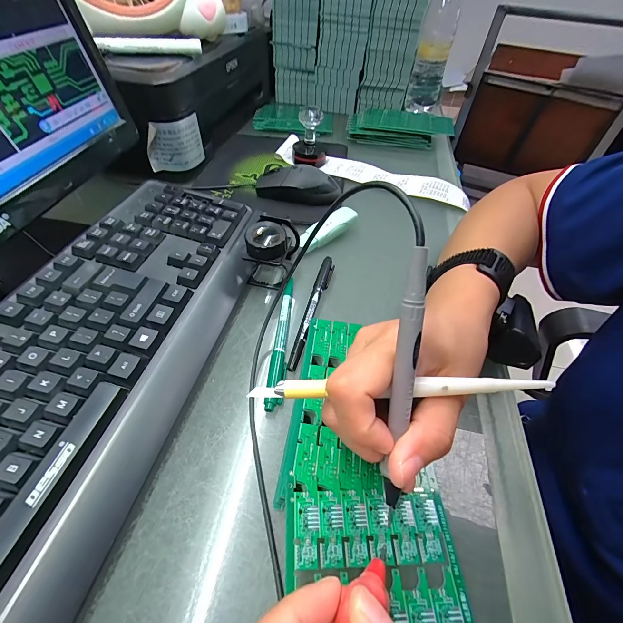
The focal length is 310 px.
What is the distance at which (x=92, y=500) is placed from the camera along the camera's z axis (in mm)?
177

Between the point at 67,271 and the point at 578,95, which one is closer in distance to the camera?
the point at 67,271

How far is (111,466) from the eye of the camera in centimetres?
18.9

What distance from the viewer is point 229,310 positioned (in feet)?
0.94

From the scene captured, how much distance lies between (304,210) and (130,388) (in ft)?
0.95

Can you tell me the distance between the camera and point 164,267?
28.9 cm

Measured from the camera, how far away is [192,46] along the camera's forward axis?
0.41 metres

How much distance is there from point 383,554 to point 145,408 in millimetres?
170

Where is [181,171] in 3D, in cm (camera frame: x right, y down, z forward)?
(-18.3, -19.8, 43.7)

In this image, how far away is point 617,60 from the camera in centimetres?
109.8

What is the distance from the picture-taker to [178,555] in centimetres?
17.7

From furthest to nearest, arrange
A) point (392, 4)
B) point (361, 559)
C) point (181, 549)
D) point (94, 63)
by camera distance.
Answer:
1. point (392, 4)
2. point (94, 63)
3. point (181, 549)
4. point (361, 559)

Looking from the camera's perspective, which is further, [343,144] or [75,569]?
[343,144]

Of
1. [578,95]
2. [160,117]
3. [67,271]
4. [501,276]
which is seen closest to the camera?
[501,276]

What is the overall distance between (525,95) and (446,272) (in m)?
1.56

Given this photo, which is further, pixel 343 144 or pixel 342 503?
pixel 343 144

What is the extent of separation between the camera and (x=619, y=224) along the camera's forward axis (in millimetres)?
233

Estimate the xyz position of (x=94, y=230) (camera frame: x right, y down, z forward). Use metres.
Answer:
(-0.206, -0.077, 0.294)

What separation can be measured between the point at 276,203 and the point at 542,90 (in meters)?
1.46

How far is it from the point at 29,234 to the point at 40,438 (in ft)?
0.84

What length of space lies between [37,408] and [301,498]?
17.2cm

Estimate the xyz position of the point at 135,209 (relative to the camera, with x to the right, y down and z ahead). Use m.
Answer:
(-0.188, -0.110, 0.332)

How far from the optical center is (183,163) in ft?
1.41
